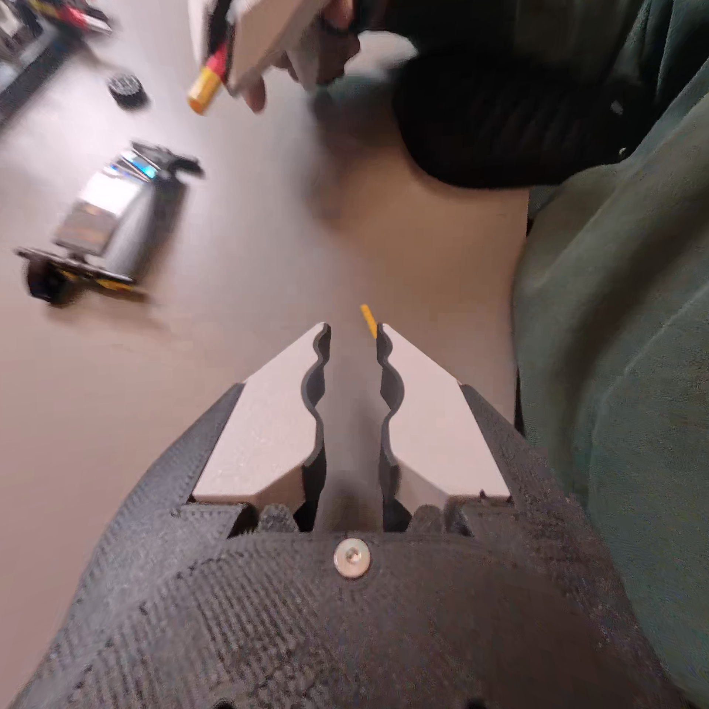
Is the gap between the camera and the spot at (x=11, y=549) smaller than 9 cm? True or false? false
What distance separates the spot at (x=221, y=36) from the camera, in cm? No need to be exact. It's 12 cm away.
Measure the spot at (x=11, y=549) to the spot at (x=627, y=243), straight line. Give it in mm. approx 297 mm
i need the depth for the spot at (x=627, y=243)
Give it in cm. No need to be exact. 13 cm or so.
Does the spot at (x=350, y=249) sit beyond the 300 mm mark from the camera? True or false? false
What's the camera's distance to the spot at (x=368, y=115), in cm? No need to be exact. Estimated at 24 cm.
